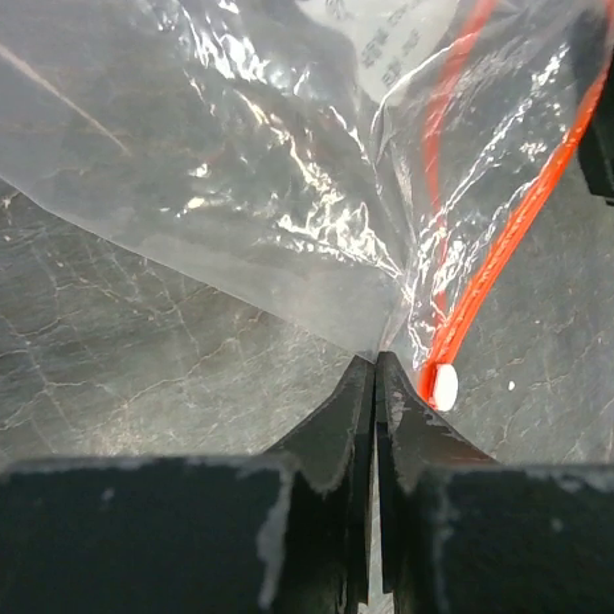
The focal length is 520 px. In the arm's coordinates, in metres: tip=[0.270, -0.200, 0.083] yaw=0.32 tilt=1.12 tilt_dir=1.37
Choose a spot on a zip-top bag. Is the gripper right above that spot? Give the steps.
Zip-top bag: at (257, 152)
Spot straight below the gripper: (239, 348)
Offset right in the image ≈ 0.005 m
Offset up in the image ≈ 0.076 m
Image right, in the arm's axes = (cos(yaw), sin(yaw)) = (cos(0.32), sin(0.32)) = (0.949, 0.315)
Image up, in the arm's axes = (-sin(yaw), cos(yaw)) = (-0.315, 0.949)
Move = offset right × image right + offset up × image up = 0.005 × (0.949, 0.315) + 0.076 × (-0.315, 0.949) = (-0.019, 0.074) m
Target = tip + move = (0.270, -0.200) + (-0.019, 0.074) = (0.251, -0.126) m
Length of the move = √((-0.019)² + 0.074²) = 0.076 m
Lined up (within 0.02 m)? 0.076 ≥ 0.02, so no
